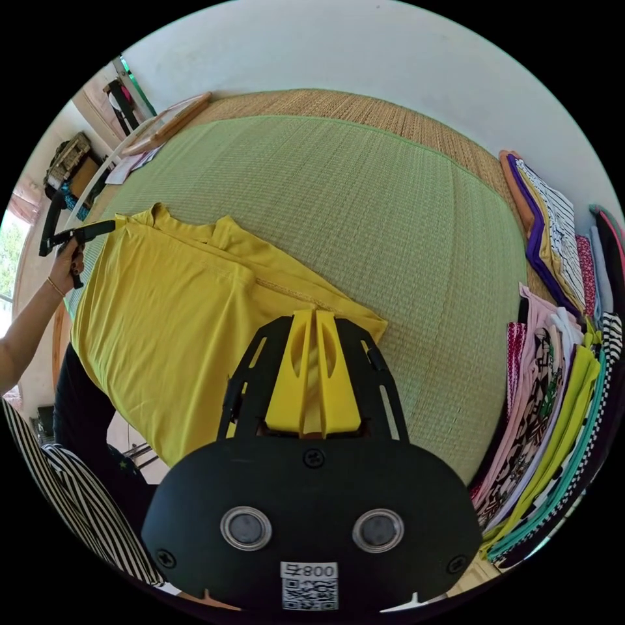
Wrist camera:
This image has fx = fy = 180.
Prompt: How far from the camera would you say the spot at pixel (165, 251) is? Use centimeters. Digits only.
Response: 25.1

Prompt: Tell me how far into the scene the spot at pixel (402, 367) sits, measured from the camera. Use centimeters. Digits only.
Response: 21.1

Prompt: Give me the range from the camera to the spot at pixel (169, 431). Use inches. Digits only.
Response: 7.6

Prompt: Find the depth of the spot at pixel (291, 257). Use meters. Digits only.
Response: 0.237

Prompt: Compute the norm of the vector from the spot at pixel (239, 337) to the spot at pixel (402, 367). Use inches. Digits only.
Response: 8.2

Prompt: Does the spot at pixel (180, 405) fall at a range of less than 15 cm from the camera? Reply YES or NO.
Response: NO

